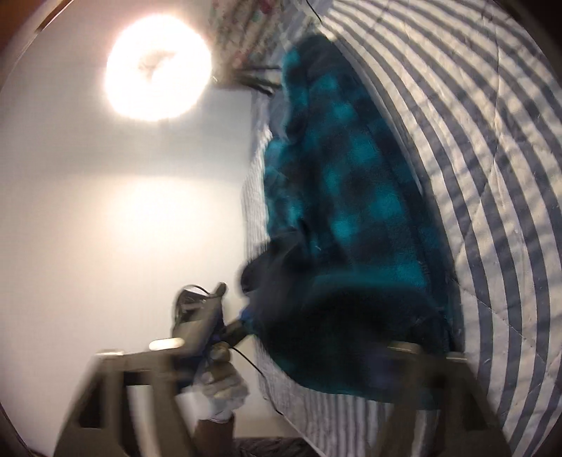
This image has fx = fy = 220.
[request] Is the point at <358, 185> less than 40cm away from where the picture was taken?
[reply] Yep.
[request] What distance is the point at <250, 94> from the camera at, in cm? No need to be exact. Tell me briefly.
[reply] Estimated at 91cm.
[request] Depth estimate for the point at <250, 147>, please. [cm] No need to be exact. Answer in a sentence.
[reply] Its depth is about 83cm.
